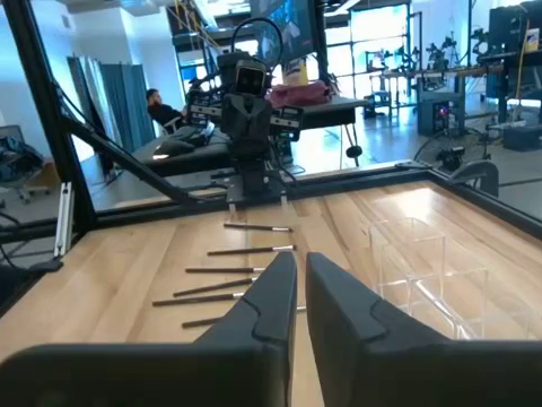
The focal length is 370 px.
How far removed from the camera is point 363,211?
0.650 metres

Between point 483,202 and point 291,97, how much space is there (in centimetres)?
73.7

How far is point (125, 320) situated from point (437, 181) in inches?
24.23

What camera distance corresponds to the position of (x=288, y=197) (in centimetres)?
76.0

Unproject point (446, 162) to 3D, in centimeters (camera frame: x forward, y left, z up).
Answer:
(284.7, -135.8, 31.8)

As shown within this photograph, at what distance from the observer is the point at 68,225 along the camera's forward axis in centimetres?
68.2

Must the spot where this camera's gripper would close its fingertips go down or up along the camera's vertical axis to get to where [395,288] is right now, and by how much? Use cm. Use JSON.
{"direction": "down", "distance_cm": 7.9}

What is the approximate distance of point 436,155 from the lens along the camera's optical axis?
3.074 m

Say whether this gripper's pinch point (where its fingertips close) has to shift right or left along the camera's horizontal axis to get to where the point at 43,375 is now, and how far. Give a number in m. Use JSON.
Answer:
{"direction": "left", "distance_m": 0.031}

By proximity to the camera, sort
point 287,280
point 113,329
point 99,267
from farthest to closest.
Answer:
point 99,267 > point 113,329 > point 287,280

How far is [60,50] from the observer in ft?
14.436

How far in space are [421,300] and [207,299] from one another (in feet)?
0.823

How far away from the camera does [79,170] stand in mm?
717

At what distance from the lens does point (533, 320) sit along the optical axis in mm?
348

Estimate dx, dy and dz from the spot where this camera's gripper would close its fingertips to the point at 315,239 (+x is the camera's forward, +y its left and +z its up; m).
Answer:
(0.468, -0.060, -0.036)

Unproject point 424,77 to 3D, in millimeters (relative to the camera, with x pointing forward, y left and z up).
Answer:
(4152, -1725, 1420)

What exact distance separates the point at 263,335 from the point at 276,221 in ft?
1.978

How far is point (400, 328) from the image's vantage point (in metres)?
0.064

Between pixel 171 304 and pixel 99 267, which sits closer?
pixel 171 304

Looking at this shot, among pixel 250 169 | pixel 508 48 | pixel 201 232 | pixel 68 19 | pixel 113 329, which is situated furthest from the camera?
pixel 68 19

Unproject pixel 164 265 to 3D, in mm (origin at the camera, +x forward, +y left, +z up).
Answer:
(560, 164, -94)

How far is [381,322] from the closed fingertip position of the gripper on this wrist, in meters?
0.045

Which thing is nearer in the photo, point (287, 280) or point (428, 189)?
point (287, 280)

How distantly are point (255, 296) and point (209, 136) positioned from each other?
118.4cm

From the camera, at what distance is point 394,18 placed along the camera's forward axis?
417.8 cm

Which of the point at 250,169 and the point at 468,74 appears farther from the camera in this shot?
the point at 468,74

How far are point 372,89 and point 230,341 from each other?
15.218 feet
